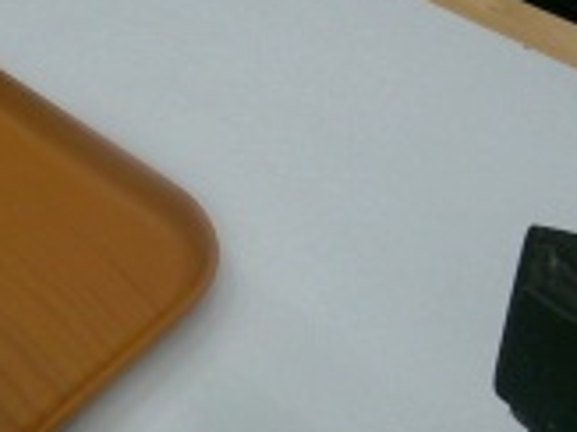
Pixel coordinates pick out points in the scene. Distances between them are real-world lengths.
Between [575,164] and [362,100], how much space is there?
0.09 metres

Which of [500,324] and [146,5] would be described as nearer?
[500,324]

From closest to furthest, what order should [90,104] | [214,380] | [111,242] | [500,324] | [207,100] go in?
[214,380]
[111,242]
[500,324]
[90,104]
[207,100]

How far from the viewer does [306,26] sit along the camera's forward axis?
1.254 ft

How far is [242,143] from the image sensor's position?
0.998 ft

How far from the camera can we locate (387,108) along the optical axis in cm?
34.9

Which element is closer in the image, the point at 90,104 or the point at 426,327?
the point at 426,327

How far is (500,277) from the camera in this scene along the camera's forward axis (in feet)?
0.95

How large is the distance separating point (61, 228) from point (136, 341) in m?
0.05

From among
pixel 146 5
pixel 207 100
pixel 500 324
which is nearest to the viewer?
pixel 500 324

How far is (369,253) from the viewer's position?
280mm

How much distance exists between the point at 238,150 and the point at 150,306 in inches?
3.61

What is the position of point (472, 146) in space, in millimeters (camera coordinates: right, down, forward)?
(73, -28, 343)

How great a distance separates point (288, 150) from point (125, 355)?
0.13 meters

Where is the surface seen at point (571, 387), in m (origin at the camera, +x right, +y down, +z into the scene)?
(0.029, 0.018, 0.091)

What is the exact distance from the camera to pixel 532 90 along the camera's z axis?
389 mm

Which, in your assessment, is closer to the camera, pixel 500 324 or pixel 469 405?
pixel 469 405

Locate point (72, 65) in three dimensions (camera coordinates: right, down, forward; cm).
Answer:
(-9.0, -6.3, 31.2)

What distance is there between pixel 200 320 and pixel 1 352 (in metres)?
0.06

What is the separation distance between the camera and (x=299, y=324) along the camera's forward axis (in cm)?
24.8

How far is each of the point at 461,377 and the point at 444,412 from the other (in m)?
0.02

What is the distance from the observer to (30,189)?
25.0cm

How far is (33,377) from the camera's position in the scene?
7.88 inches
